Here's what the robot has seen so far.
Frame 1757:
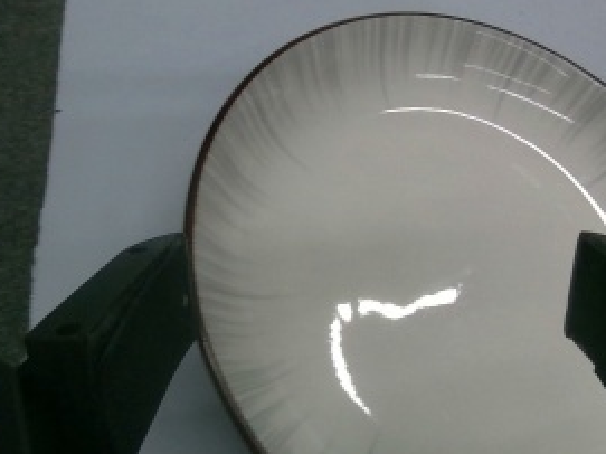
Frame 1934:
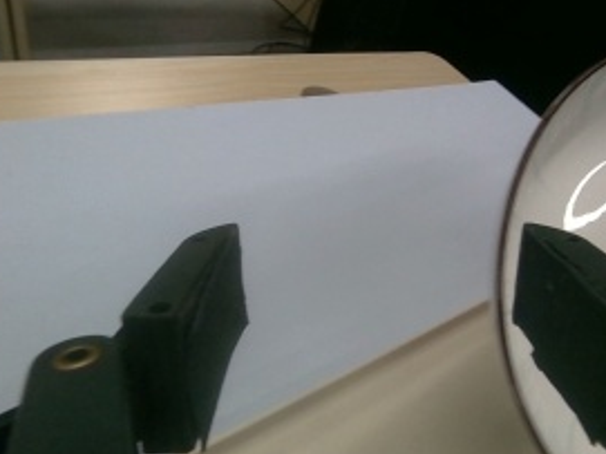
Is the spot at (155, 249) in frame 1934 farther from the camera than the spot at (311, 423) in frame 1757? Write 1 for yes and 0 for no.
1

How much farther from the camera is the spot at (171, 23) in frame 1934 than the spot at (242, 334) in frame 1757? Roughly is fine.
162 centimeters

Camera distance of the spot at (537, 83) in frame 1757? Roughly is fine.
18 centimeters

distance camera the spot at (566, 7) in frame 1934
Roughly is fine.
105 centimeters

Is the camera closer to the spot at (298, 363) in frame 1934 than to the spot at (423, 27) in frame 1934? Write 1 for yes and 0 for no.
1

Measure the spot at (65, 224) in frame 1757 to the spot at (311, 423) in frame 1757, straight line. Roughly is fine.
9 centimeters

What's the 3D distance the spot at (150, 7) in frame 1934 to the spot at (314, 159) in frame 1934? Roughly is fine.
153 centimeters

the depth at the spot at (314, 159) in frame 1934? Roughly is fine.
37 centimeters

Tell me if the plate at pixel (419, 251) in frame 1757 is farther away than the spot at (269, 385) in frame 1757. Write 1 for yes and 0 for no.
1

